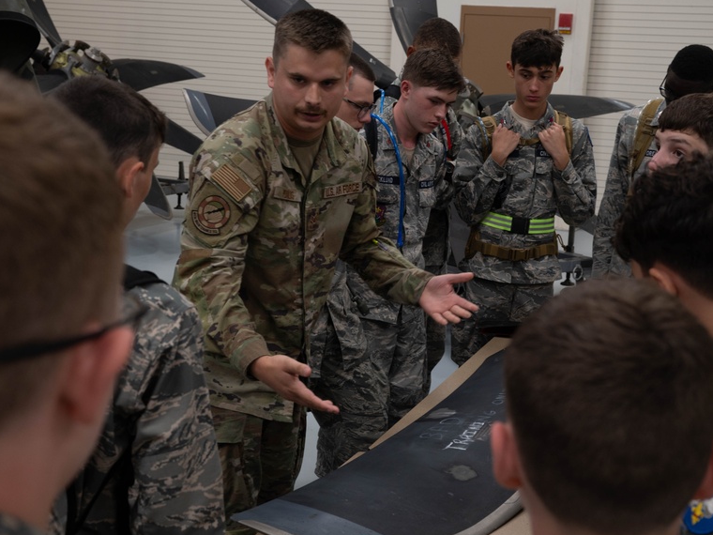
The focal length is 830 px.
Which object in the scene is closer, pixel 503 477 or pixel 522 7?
pixel 503 477

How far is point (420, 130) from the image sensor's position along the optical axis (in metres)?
3.39

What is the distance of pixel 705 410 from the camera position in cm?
83

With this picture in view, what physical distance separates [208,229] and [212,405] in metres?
0.49

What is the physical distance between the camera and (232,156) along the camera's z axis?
2160 millimetres

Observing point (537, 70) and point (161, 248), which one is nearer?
point (537, 70)

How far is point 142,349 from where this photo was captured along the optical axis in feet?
4.45

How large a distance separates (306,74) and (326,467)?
149 cm

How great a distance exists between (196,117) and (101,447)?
4477 mm

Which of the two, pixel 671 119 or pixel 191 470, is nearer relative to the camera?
pixel 191 470

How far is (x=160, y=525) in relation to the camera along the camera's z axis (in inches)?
56.0

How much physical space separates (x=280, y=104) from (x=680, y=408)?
5.48ft

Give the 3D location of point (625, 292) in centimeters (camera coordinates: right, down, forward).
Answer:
(29, 3, 88)

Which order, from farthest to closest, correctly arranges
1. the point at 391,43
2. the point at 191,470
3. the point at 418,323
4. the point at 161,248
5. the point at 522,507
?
the point at 391,43
the point at 161,248
the point at 418,323
the point at 522,507
the point at 191,470

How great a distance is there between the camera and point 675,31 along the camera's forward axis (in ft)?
24.2

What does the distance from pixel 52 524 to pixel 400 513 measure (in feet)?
2.70

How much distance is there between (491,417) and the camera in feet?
7.53

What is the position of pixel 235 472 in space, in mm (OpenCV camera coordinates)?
(-322, 548, 2224)

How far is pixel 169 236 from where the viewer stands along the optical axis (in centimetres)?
708

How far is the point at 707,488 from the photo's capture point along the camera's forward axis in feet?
2.87

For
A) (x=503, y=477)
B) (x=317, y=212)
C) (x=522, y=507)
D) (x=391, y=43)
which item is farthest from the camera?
(x=391, y=43)

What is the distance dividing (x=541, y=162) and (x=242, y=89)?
5705 millimetres

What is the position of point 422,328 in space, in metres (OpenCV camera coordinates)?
(0.27, 0.25, 3.40)
